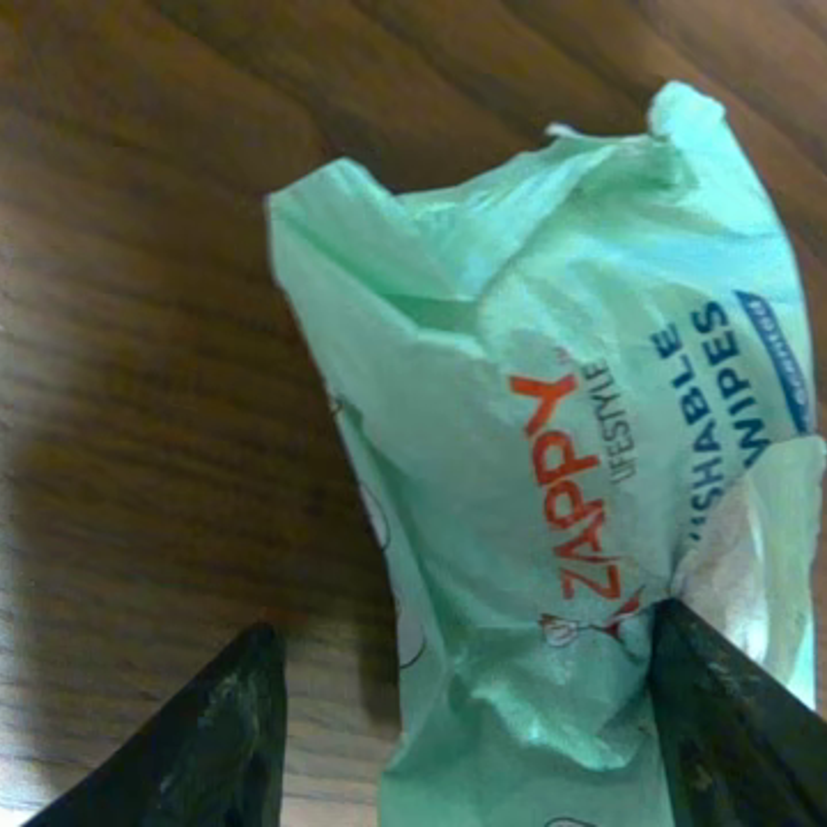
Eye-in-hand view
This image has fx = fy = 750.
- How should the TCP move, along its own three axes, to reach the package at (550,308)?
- Right by 1.2 cm / up by 4.5 cm / forward by 1.4 cm
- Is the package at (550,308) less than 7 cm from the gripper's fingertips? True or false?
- True
